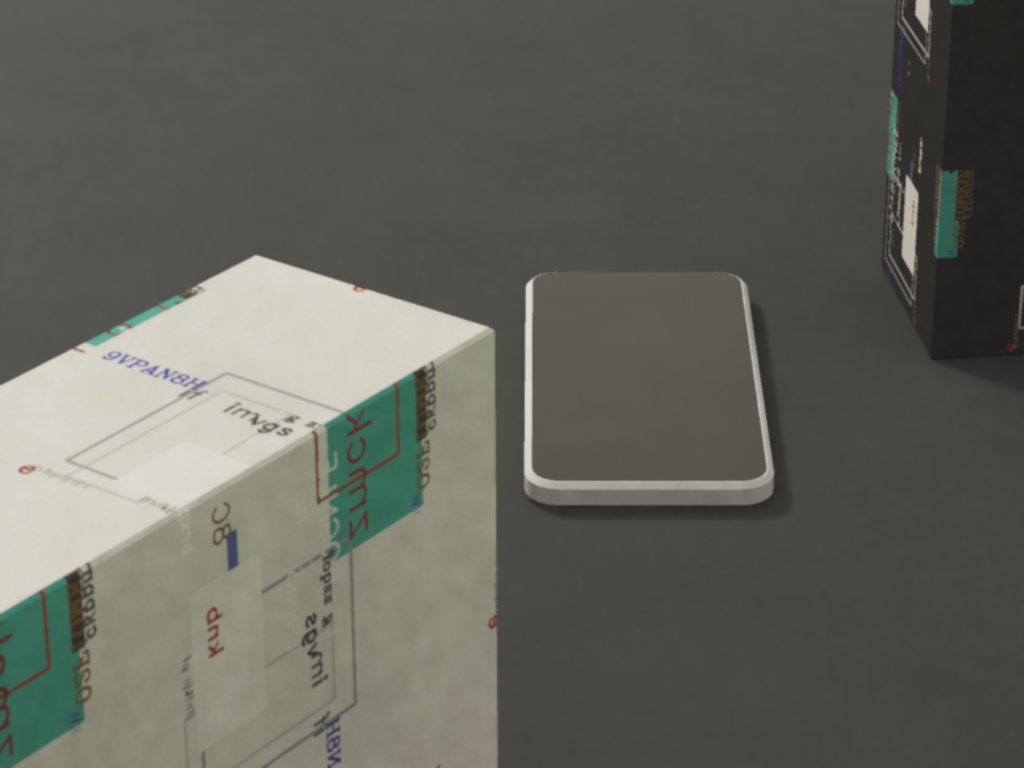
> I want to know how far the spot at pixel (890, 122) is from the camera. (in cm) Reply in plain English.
Along the camera's viewing axis, the spot at pixel (890, 122) is 98.9 centimeters out.
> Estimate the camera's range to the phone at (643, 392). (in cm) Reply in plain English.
The distance from the camera to the phone at (643, 392) is 91.5 centimeters.
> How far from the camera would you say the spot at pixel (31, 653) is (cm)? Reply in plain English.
The z-distance from the camera to the spot at pixel (31, 653) is 51.5 centimeters.
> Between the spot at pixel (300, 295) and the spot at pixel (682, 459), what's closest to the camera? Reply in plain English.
Looking at the spot at pixel (300, 295) and the spot at pixel (682, 459), the camera sits closer to the spot at pixel (300, 295).
